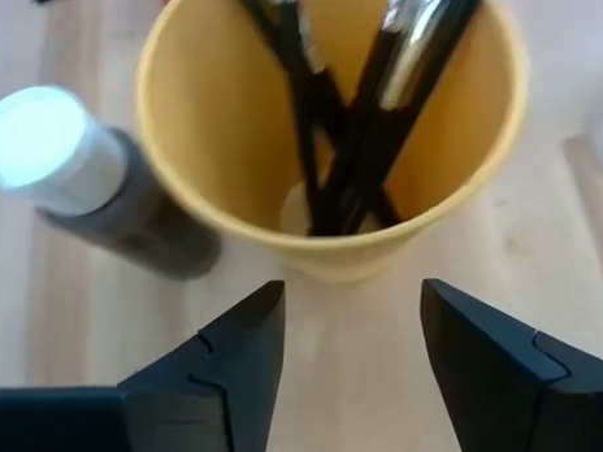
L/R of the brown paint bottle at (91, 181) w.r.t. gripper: left
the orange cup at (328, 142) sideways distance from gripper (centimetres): 0.9 left
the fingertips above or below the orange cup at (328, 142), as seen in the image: below
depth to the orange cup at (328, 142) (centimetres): 13.2
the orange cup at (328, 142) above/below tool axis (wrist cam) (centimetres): 3.5 up
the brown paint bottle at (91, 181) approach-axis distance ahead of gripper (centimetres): 0.5
